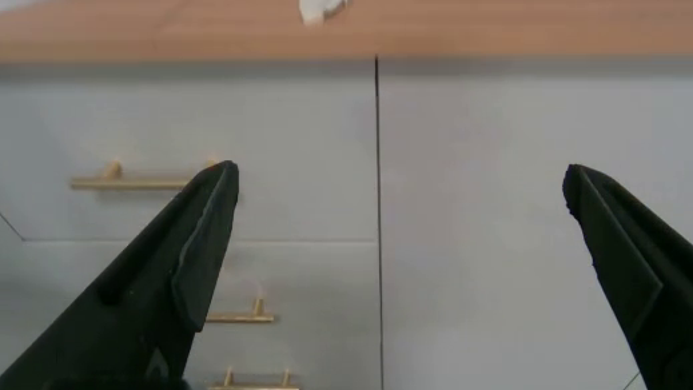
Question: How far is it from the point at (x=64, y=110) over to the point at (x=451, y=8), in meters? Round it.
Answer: About 0.32 meters apart.

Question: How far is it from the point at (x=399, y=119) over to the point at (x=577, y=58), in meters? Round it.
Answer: About 0.14 meters apart.

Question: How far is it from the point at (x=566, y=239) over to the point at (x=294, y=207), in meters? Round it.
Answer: About 0.29 meters apart.

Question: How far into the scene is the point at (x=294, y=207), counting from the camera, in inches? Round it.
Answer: Roughly 17 inches from the viewpoint.

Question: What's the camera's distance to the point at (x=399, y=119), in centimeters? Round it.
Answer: Looks like 35 centimeters.

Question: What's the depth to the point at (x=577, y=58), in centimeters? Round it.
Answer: I'd estimate 30 centimeters.

